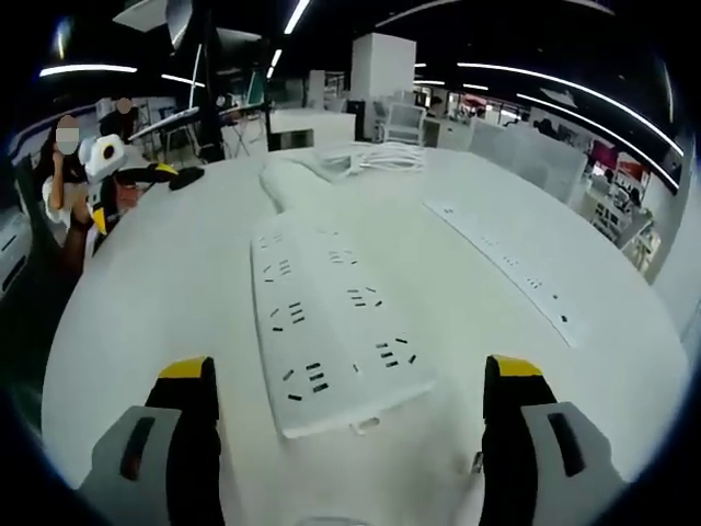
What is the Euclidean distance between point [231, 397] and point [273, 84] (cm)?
~578.9 centimeters
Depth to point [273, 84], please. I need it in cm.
Approximately 386.6 centimeters.
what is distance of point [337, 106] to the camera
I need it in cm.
I'd say 270.3 centimeters.
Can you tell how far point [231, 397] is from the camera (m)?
Roughly 0.115 meters from the viewpoint.
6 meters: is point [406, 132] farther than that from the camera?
Nope.
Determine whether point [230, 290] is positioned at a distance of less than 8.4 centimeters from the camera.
Nope.
